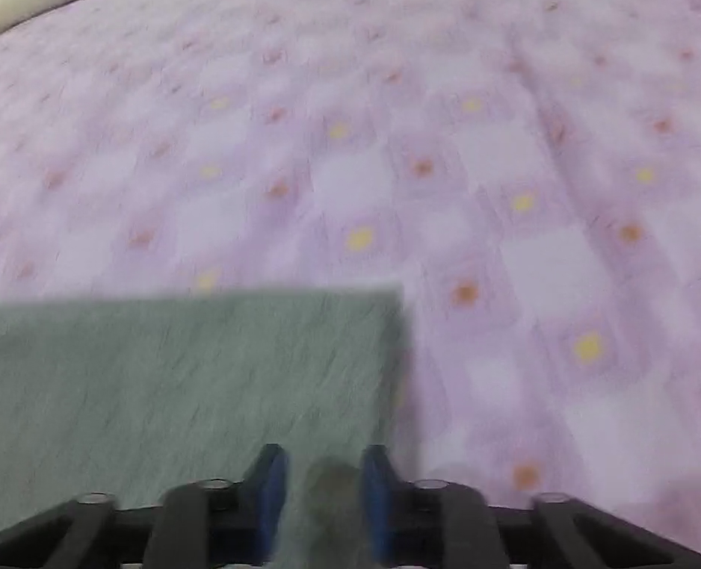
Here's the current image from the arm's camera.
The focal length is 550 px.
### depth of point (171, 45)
46.5 cm

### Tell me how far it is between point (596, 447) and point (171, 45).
47.1 cm

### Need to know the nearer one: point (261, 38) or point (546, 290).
Point (546, 290)

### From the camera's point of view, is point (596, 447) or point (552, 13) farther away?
Point (552, 13)

